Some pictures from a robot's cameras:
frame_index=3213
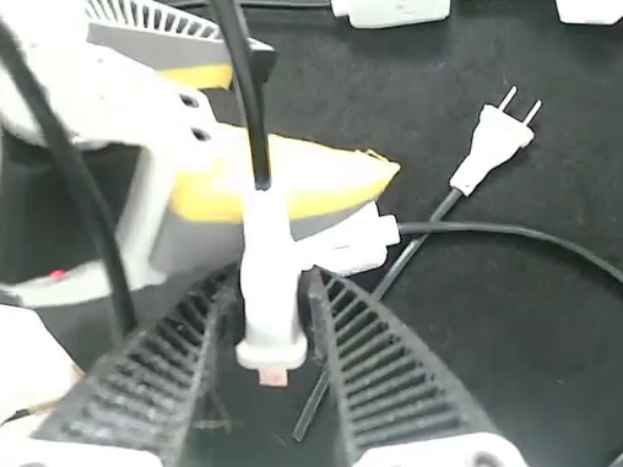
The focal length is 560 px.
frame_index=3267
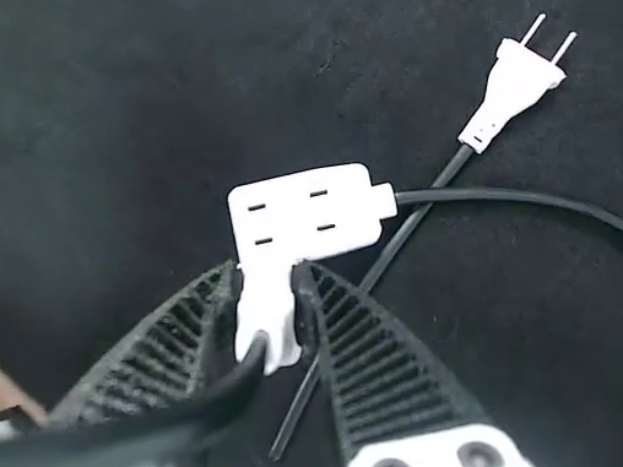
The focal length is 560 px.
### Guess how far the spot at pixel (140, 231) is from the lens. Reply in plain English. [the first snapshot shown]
The distance from the camera to the spot at pixel (140, 231) is 108 mm.

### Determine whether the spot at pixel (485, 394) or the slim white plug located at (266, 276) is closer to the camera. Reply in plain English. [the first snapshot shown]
For the spot at pixel (485, 394) versus the slim white plug located at (266, 276), closer to the camera is the slim white plug located at (266, 276).

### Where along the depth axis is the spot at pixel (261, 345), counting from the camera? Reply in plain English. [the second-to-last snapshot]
The distance from the camera to the spot at pixel (261, 345) is 122 mm.

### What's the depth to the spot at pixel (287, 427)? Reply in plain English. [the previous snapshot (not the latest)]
The distance from the camera to the spot at pixel (287, 427) comes out to 243 mm.

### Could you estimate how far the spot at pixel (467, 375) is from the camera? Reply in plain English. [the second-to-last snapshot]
The depth of the spot at pixel (467, 375) is 239 mm.

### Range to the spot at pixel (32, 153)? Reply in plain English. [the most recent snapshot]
The distance from the camera to the spot at pixel (32, 153) is 223 mm.

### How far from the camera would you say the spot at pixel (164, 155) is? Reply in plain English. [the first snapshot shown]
As far as I can tell, the spot at pixel (164, 155) is 102 mm from the camera.

